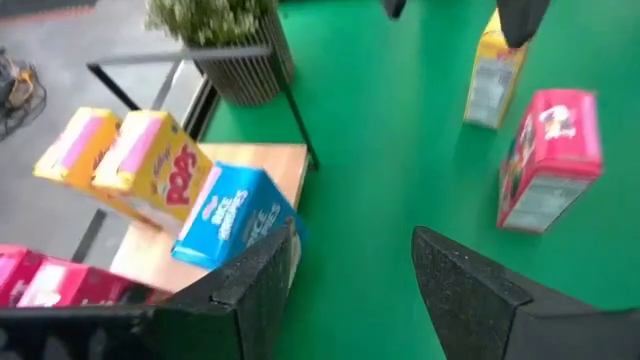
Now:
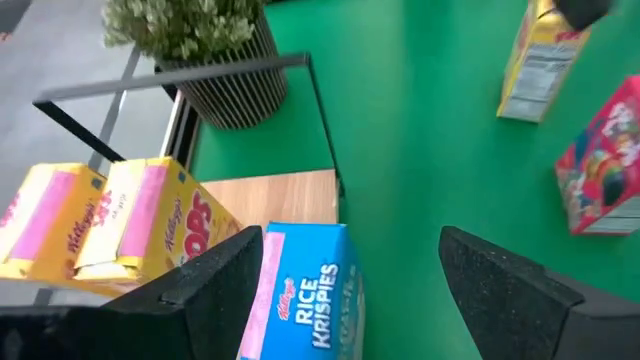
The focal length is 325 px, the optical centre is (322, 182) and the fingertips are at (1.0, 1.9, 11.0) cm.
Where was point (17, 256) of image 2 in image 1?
[60, 165]
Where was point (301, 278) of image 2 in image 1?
[223, 196]
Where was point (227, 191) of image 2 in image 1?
[222, 150]
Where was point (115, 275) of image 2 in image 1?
[115, 184]
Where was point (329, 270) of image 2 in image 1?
[241, 193]
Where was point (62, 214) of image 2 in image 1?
[92, 143]
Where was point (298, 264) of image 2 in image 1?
[224, 188]
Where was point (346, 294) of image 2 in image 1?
[263, 220]
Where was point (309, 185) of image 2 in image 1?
[285, 154]
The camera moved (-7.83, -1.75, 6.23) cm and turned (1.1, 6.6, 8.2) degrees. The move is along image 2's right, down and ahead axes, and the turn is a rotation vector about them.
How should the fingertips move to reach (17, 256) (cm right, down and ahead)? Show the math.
Same point in image 1: (60, 165)
Lens distortion: small
With the camera's turn undone = (60, 165) rotated by (-1.1, -6.6, -8.2) degrees = (-8, 214)
Disparity in y = 214 - 256 = -42 px
Pixels from centre = 214 - 182 = 32 px
Depth = (focal length × move down - pixels from centre × move ahead) / disparity = (325 × (-1.75) - 32 × 6.23) / (-42) = (-568.75 - 199.36) / (-42) = -768.11 / (-42) = 18.3 cm
Right of the camera ≈ -17.4 cm
Down from the camera ≈ 4.2 cm
From the fingertips = (right, down, depth) - fingertips = (-17.4, 4.2, 18.3) - (1.0, 1.9, 11.0) = (-18.4, 2.3, 7.3) cm
If I closed now, would that point be between the fingertips? no
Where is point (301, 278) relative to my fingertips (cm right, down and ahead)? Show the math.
Same point in image 1: (223, 196)
Lens distortion: small
With the camera's turn undone = (223, 196) rotated by (-1.1, -6.6, -8.2) degrees = (184, 220)
Disparity in x = 184 - 301 = -117 px
Pixels from centre = 184 - 322 = -138 px
Depth = (focal length × move right - pixels from centre × move ahead) / disparity = (325 × (-7.83) - (-138) × 6.23) / (-117) = (-2544.75 - (-859.74)) / (-117) = -1685.01 / (-117) = 14.4 cm
Right of the camera = (x - centre x) × depth / focal length = (301 - 322) × 14.4 / 325 = -0.9 cm
Down from the camera = (y - centre y) × depth / focal length = (278 - 182) × 14.4 / 325 = 4.3 cm
From the fingertips = (right, down, depth) - fingertips = (-0.9, 4.3, 14.4) - (1.0, 1.9, 11.0) = (-1.9, 2.4, 3.4) cm
If I closed now, would that point be between the fingertips? no
